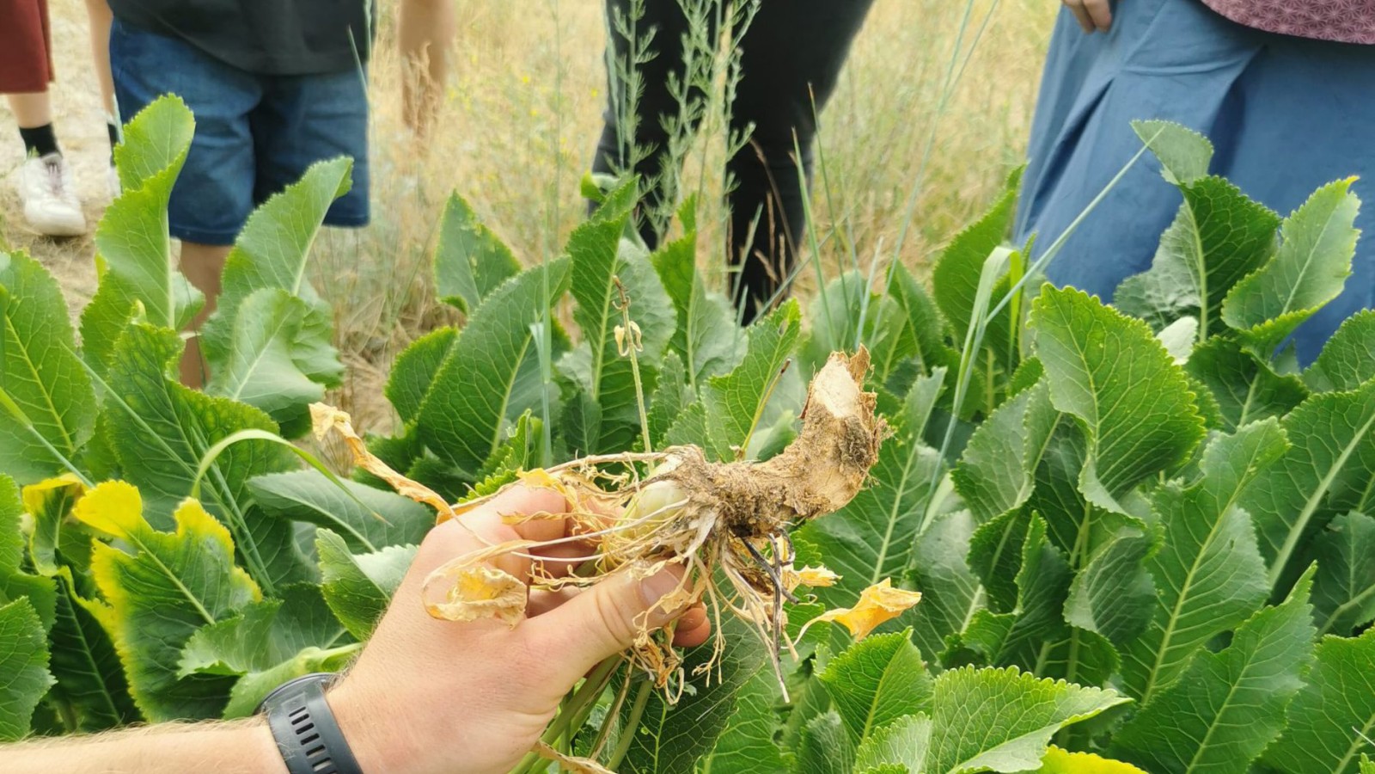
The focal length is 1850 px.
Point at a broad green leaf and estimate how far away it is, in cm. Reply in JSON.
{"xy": [1205, 559], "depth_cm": 139.5}
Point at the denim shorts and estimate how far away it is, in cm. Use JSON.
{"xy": [242, 130], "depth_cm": 257.3}
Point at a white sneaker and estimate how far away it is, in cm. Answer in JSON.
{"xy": [50, 197], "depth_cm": 370.6}
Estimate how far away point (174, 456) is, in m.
1.47
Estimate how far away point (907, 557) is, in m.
1.49
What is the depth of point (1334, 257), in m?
1.58
